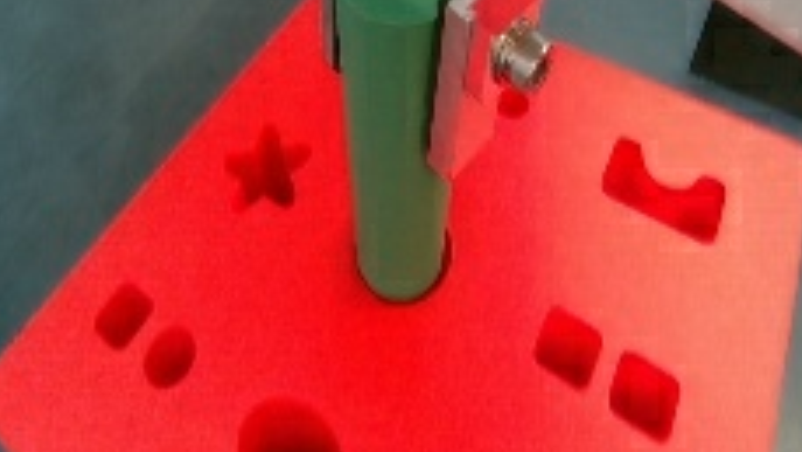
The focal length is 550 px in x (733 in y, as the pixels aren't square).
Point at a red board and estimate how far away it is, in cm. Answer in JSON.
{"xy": [569, 436], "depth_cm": 16.7}
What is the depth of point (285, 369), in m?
0.186
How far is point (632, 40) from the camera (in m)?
0.329
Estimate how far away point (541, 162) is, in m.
0.221
